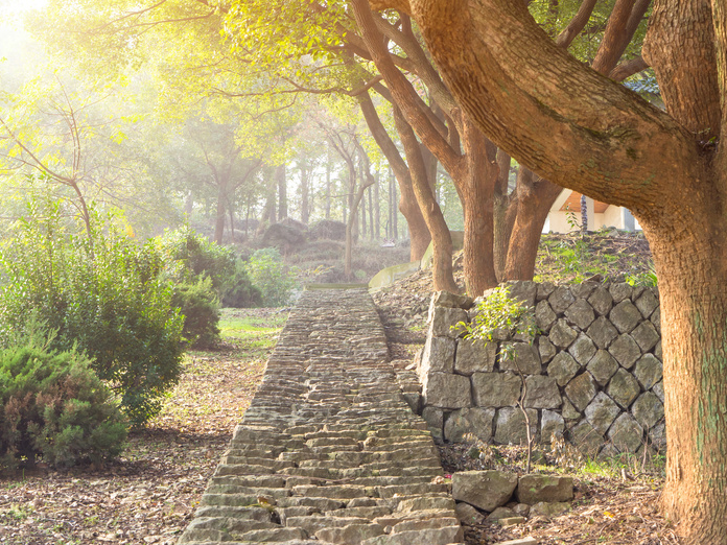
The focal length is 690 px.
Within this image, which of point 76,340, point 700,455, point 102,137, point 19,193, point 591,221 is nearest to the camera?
point 700,455

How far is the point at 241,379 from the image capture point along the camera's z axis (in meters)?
9.50

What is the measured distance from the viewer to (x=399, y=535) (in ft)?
11.3

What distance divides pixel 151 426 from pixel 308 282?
2090 centimetres

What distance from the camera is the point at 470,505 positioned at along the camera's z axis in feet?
14.6

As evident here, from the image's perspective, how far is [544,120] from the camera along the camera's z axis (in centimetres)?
340

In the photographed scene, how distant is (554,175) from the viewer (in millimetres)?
3576

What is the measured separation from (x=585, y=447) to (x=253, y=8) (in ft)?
16.5

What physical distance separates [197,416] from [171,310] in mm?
1263

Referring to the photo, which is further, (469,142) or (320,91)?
(320,91)

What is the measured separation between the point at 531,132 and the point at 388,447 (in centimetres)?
274

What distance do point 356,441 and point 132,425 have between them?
8.37 feet

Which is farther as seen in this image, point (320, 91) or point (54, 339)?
point (320, 91)

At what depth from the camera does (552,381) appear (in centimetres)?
631

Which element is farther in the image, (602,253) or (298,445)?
(602,253)

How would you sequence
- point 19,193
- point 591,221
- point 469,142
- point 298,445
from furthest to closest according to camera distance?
point 591,221
point 19,193
point 469,142
point 298,445

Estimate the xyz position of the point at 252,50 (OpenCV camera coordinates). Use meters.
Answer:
(-1.57, -3.14, 9.71)

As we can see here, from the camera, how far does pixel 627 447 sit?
6.15 meters

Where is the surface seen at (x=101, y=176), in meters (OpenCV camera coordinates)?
(-11.02, -4.03, 29.09)

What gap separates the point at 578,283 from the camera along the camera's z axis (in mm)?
6557

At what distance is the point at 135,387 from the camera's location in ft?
22.6

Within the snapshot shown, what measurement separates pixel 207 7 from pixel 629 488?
9167 millimetres

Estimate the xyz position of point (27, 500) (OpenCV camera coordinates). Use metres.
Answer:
(-2.27, 1.54, 4.72)
